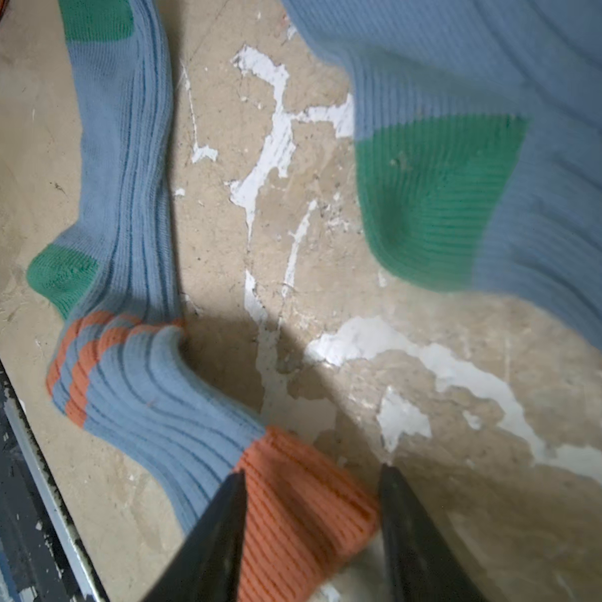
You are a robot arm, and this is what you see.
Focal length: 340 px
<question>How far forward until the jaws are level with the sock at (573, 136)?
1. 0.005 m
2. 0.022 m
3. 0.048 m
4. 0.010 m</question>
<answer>2.</answer>
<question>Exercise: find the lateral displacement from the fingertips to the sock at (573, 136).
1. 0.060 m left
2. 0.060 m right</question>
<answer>2.</answer>
